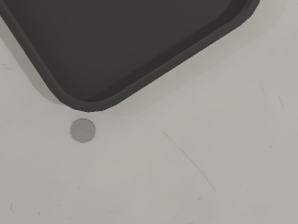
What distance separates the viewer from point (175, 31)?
400mm

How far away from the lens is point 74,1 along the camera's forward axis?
0.388m

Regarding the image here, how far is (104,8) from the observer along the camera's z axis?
15.41 inches

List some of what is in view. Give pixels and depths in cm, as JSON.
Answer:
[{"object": "coin", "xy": [83, 130], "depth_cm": 41.1}]

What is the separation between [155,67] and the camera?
0.405 m
